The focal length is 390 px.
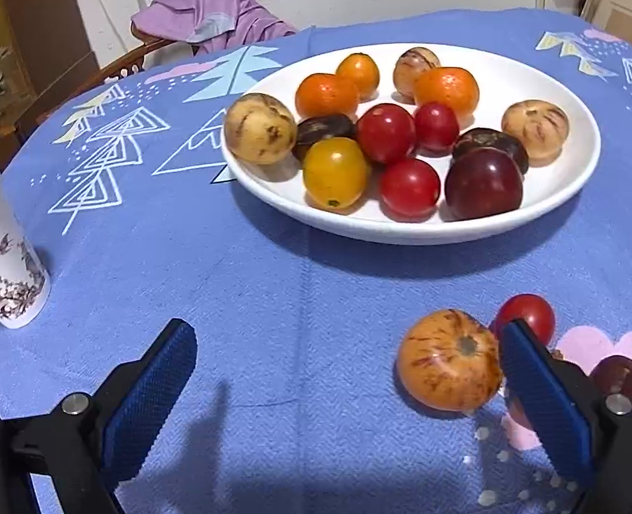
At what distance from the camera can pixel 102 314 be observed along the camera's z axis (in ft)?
0.646

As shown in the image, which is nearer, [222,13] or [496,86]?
[496,86]

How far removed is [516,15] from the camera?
1.463 feet

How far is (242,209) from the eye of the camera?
0.239m

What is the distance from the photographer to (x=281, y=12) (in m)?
1.100

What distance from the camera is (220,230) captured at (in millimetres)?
228

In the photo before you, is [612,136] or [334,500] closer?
[334,500]

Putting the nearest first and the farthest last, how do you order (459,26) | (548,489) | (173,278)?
(548,489) < (173,278) < (459,26)

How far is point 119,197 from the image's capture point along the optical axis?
0.272m

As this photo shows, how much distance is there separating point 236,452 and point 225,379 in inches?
1.35

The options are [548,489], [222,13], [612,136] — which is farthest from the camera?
[222,13]

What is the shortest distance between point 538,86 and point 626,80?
19.5 cm

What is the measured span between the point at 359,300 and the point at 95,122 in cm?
37.1

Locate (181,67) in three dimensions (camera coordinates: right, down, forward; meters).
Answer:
(-0.180, -0.239, 0.436)

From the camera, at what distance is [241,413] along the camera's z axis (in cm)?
15.2

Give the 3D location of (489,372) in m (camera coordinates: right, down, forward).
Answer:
(0.059, 0.042, 0.121)

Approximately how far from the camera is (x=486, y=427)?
132 mm

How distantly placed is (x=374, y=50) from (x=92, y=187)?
0.283 meters

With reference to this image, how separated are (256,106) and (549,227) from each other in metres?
0.181

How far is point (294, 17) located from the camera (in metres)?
1.113

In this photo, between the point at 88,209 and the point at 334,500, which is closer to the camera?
the point at 334,500

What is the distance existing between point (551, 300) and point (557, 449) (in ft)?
0.375

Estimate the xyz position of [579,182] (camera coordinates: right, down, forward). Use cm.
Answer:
(12.9, -3.4, 15.6)
